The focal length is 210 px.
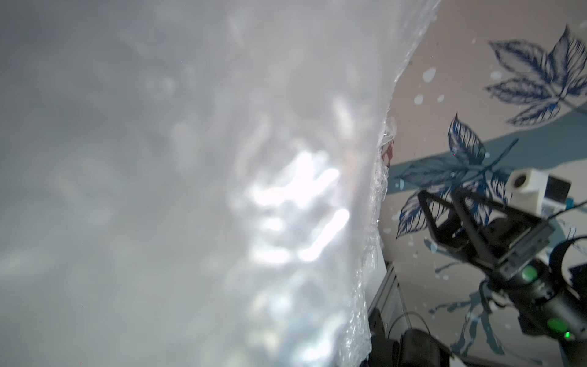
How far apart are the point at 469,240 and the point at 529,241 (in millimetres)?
76

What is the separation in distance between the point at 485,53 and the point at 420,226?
443 millimetres

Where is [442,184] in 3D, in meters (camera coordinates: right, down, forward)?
(0.420, 0.014, 0.576)

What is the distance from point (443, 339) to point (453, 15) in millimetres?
876

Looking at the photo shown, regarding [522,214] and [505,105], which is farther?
[505,105]

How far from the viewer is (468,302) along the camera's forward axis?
0.59 meters

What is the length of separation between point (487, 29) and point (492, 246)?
53.0cm

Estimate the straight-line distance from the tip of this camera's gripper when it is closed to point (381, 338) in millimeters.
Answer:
485

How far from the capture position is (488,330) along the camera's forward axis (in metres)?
0.57

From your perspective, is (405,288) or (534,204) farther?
(405,288)

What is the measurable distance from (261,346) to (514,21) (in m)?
0.74

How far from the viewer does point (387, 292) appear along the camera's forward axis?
24.35 inches

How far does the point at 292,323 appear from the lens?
177 millimetres

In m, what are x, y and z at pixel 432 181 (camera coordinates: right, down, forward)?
(0.403, 0.006, 0.590)

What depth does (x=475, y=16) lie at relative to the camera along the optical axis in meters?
0.49

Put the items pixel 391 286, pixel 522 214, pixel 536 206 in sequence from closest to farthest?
pixel 522 214, pixel 536 206, pixel 391 286

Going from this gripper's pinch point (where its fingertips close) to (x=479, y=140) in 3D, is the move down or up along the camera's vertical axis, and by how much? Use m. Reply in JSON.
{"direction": "up", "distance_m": 0.141}

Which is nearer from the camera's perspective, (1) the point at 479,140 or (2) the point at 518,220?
(2) the point at 518,220

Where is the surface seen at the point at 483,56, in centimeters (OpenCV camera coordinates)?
(45.6, -27.4, 48.9)

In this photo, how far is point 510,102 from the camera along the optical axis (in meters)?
0.47

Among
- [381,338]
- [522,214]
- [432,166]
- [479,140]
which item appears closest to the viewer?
[522,214]

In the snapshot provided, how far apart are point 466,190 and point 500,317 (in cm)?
57.0

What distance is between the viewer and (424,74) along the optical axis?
1.862ft

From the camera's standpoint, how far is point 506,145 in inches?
18.92

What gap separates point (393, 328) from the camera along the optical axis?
59.5cm

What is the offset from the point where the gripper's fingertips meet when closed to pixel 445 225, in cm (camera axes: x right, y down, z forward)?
(24.9, 2.0, 23.9)
